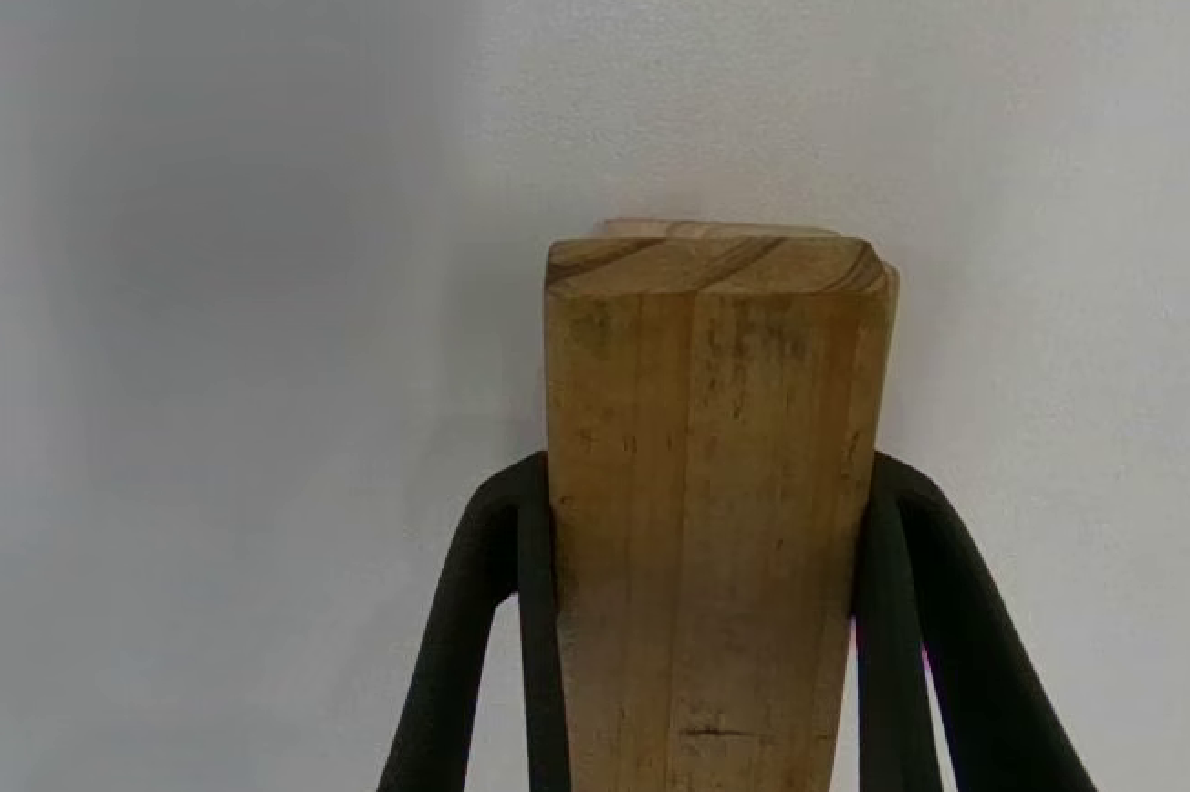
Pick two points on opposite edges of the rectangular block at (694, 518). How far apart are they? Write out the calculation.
Real size ≈ 3.7 cm
Opposite edges: (552, 518), (862, 518)
Apparent size = 862 − 552 = 310 px
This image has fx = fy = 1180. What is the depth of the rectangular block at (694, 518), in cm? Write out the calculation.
Distance from the camera = focal length × real size ÷ apparent size = 1180 × 3.7 ÷ 310 = 14.1 cm
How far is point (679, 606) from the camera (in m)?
0.15
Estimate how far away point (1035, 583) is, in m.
0.20
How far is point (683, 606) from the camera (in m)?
0.15
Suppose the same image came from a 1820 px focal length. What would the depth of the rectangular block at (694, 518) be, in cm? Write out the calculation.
Distance from the camera = focal length × real size ÷ apparent size = 1820 × 3.7 ÷ 310 = 21.7 cm
